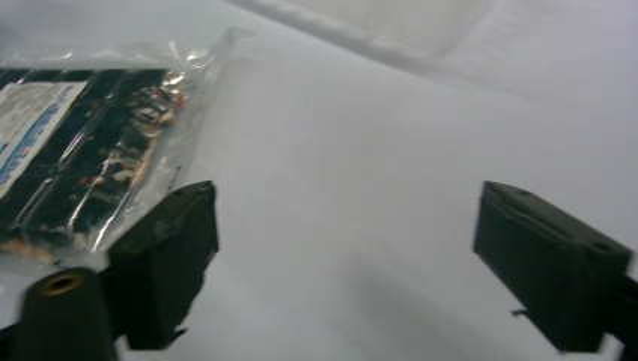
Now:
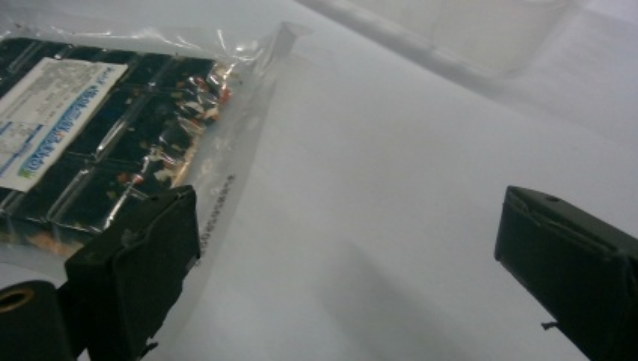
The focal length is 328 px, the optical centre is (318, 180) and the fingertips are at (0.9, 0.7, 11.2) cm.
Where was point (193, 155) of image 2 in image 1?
[150, 156]
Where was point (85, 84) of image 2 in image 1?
[46, 103]
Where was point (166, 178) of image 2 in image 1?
[125, 178]
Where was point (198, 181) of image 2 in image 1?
[154, 177]
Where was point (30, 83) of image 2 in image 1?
out of view
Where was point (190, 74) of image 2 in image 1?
[144, 84]
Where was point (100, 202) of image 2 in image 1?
[63, 204]
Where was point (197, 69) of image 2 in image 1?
[151, 79]
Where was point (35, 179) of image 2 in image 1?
[3, 192]
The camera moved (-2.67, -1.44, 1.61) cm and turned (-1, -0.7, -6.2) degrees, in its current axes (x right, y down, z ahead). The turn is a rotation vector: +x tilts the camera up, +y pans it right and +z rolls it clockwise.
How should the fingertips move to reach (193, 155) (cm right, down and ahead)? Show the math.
Match in image 1: (150, 156)
Lens distortion: small
Without the rotation = (150, 156) rotated by (1, 0.7, 6.2) degrees = (159, 133)
Shift in x = 159 - 193 = -34 px
Pixels from centre = 159 - 318 = -159 px
Depth = (focal length * move right - pixels from centre * move ahead) / shift = (328 * (-2.67) - (-159) * 1.61) / (-34) = (-875.76 - (-255.99)) / (-34) = -619.77 / (-34) = 18.2 cm
Right of the camera = (x - centre x) * depth / focal length = (193 - 318) * 18.2 / 328 = -6.9 cm
Down from the camera = (y - centre y) * depth / focal length = (155 - 180) * 18.2 / 328 = -1.4 cm
From the fingertips = (right, down, depth) - fingertips = (-6.9, -1.4, 18.2) - (0.9, 0.7, 11.2) = (-7.8, -2.1, 7.0) cm
Would the fingertips close on that exact spot? no
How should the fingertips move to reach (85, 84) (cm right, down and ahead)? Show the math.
Match in image 1: (46, 103)
Lens distortion: small
Without the rotation = (46, 103) rotated by (1, 0.7, 6.2) degrees = (61, 69)
Shift in x = 61 - 85 = -24 px
Pixels from centre = 61 - 318 = -257 px
Depth = (focal length * move right - pixels from centre * move ahead) / shift = (328 * (-2.67) - (-257) * 1.61) / (-24) = (-875.76 - (-413.77)) / (-24) = -461.99 / (-24) = 19.2 cm
Right of the camera ≈ -13.8 cm
Down from the camera ≈ -5.6 cm
From the fingertips = (right, down, depth) - fingertips = (-13.8, -5.6, 19.2) - (0.9, 0.7, 11.2) = (-14.7, -6.3, 8.0) cm
Would the fingertips close on that exact spot? no
